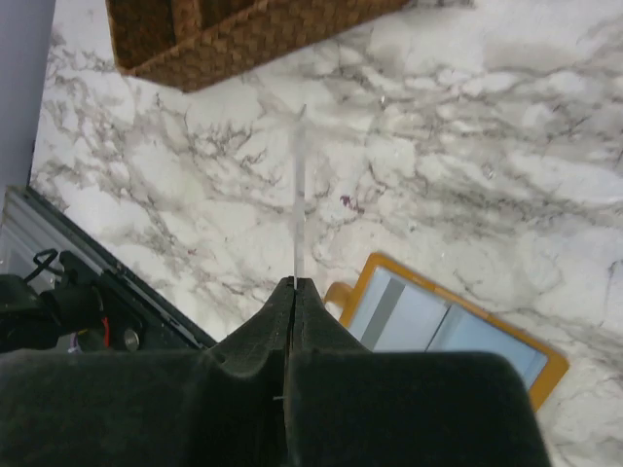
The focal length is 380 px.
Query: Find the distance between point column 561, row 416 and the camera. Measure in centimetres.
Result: The depth is 26.5 centimetres.
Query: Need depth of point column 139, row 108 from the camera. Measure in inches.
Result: It's 17.9 inches away.
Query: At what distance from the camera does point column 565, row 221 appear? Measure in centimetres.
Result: Looks like 25.4 centimetres.
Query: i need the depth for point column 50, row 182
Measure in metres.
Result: Approximately 0.572 metres.
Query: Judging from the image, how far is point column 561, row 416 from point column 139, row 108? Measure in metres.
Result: roughly 0.512 metres
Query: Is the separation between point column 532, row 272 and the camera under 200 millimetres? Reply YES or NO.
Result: NO.
